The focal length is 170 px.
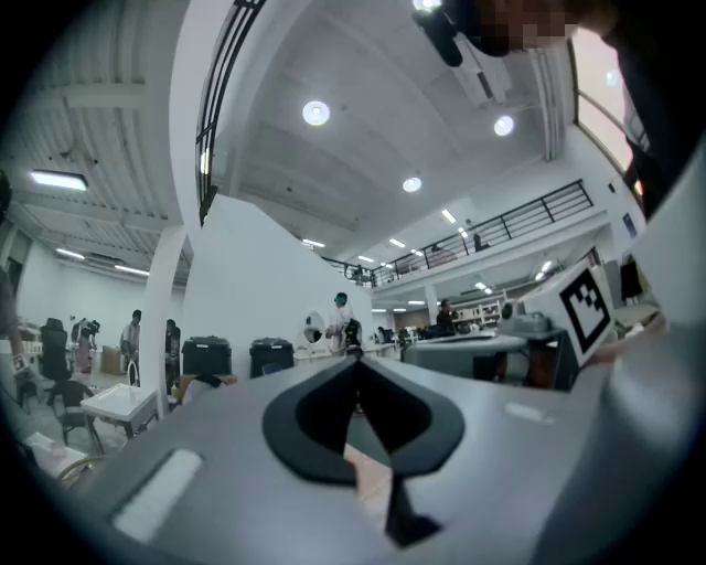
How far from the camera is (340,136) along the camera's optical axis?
3728mm

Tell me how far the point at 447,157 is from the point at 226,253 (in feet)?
19.781

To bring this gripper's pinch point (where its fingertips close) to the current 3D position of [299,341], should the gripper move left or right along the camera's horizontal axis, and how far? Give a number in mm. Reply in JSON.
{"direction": "left", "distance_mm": 999}

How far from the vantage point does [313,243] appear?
27.382 feet

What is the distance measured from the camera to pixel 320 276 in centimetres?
356.6

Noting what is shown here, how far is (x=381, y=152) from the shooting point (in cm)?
419.8

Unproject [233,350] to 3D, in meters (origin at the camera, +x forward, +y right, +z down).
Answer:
(2.046, -1.812, 1.116)

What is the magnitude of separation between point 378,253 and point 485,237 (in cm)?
544.0

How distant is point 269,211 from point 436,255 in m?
6.497

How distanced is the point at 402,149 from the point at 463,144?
1797 millimetres

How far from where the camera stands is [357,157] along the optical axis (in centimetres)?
438.0

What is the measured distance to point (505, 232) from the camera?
3.448 m

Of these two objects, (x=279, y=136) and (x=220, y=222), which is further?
(x=279, y=136)

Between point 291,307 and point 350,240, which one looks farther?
point 350,240

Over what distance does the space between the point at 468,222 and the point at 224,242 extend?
261.06 inches

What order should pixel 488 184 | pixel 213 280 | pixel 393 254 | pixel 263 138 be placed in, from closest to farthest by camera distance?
pixel 213 280, pixel 263 138, pixel 488 184, pixel 393 254

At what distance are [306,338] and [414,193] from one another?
5.776 m

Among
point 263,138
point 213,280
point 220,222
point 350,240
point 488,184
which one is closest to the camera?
point 213,280

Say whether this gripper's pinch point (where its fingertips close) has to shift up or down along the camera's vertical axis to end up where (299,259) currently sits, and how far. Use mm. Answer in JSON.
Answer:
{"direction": "up", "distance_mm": 391}

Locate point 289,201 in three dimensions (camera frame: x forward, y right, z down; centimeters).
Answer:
(585.2, -249.1, -288.4)

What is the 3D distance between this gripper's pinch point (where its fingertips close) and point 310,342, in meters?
3.187

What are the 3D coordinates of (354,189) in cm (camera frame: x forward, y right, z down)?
(566.8, 1.4, -318.1)

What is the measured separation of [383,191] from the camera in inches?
226.58

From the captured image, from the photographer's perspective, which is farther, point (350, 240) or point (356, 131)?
point (350, 240)

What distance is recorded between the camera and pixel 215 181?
4.075m

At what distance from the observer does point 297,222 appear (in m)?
6.889

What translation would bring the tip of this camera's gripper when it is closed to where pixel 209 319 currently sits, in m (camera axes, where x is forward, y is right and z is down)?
(1.847, -2.156, 0.590)
